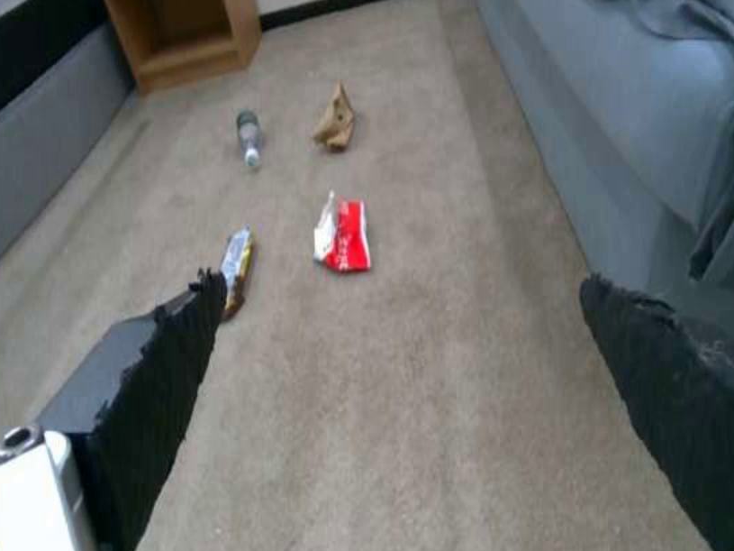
- Give me the depth of point (x=32, y=6).
- 50.3 in
- Is the distance from the camera to point (x=564, y=9) smaller than the distance from the camera to point (x=645, y=84)? True or false?
- False
- Please report the distance between the lens and point (x=407, y=209).
- 33.8 in
- Where along the depth axis is point (x=313, y=244), counting from the camera?
- 33.5 in
- Verify: point (x=60, y=3) has smaller depth from the camera than point (x=328, y=215). True or false?
- False
- How far is point (x=645, y=84) from point (x=407, y=209)?
- 18.7 in
